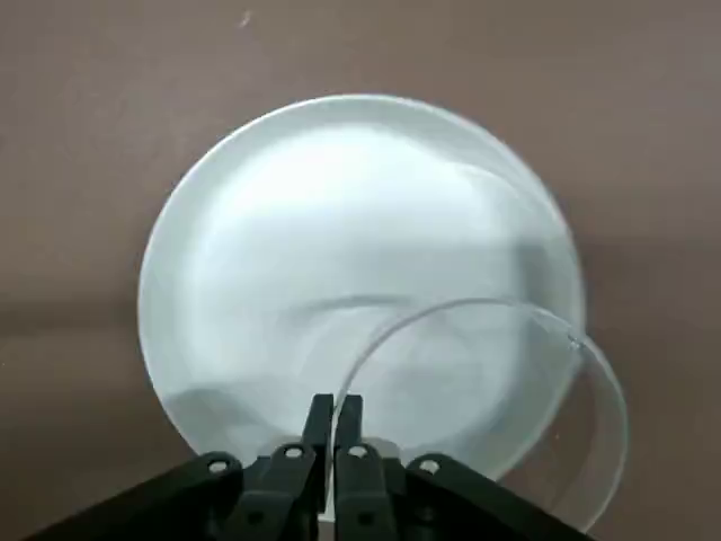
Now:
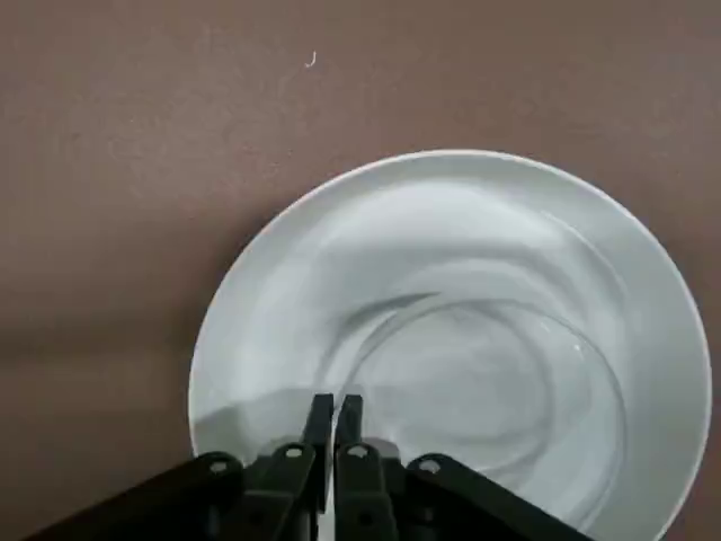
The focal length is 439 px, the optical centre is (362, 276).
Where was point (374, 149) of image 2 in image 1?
[305, 94]
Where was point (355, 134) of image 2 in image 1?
[288, 81]
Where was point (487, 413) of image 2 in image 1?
[407, 331]
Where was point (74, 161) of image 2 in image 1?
[46, 103]
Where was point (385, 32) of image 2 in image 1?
out of view
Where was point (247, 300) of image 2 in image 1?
[195, 225]
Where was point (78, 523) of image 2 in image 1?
on the gripper
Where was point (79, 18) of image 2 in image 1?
out of view
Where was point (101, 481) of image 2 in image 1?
[75, 386]
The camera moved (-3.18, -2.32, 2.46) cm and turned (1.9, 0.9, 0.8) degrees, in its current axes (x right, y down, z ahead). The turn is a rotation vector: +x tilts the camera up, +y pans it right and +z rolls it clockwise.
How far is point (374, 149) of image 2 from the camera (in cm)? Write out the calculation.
In image 1: (305, 94)
Lens distortion: small
Without the rotation = (305, 94) rotated by (-1.9, -0.9, -0.8) degrees = (296, 111)
Disparity in x = 296 - 374 = -78 px
Pixels from centre = 296 - 362 = -66 px
Depth = (focal length * move right - pixels from centre * move ahead) / disparity = (439 * (-3.18) - (-66) * 2.46) / (-78) = (-1396.02 - (-162.36)) / (-78) = -1233.66 / (-78) = 15.8 cm
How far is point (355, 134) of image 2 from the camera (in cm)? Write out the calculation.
In image 1: (288, 81)
Lens distortion: small
Without the rotation = (288, 81) rotated by (-1.9, -0.9, -0.8) degrees = (279, 99)
Disparity in x = 279 - 355 = -76 px
Pixels from centre = 279 - 362 = -83 px
Depth = (focal length * move right - pixels from centre * move ahead) / disparity = (439 * (-3.18) - (-83) * 2.46) / (-76) = (-1396.02 - (-204.18)) / (-76) = -1191.84 / (-76) = 15.7 cm
